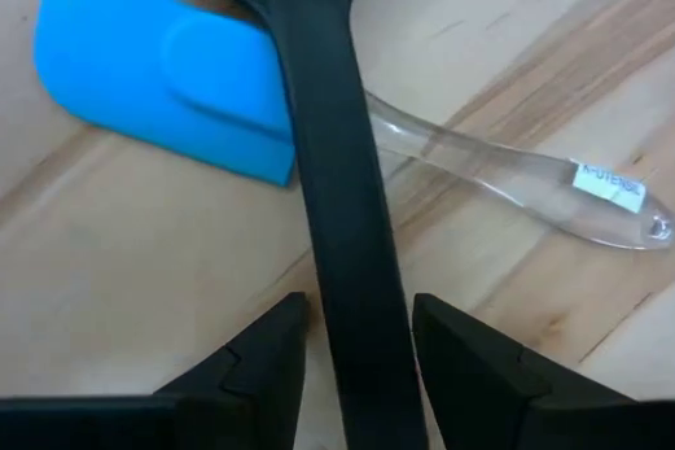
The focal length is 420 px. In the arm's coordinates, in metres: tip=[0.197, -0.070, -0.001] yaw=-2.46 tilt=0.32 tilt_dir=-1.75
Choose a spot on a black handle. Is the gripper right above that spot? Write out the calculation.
Black handle: at (338, 206)
Going straight down, the gripper lands at: (361, 310)
Offset right in the image ≈ -0.009 m
Offset up in the image ≈ 0.028 m
Image right, in the arm's axes = (cos(yaw), sin(yaw)) = (cos(-2.46), sin(-2.46)) = (-0.777, -0.630)
Image up, in the arm's axes = (-sin(yaw), cos(yaw)) = (0.630, -0.777)
Move = offset right × image right + offset up × image up = -0.009 × (-0.777, -0.630) + 0.028 × (0.630, -0.777) = (0.025, -0.016) m
Target = tip + move = (0.197, -0.070) + (0.025, -0.016) = (0.222, -0.086) m
Distance to move = √(0.025² + (-0.016)²) = 0.030 m
Lined up (within 0.02 m)? 0.030 ≥ 0.02, so no
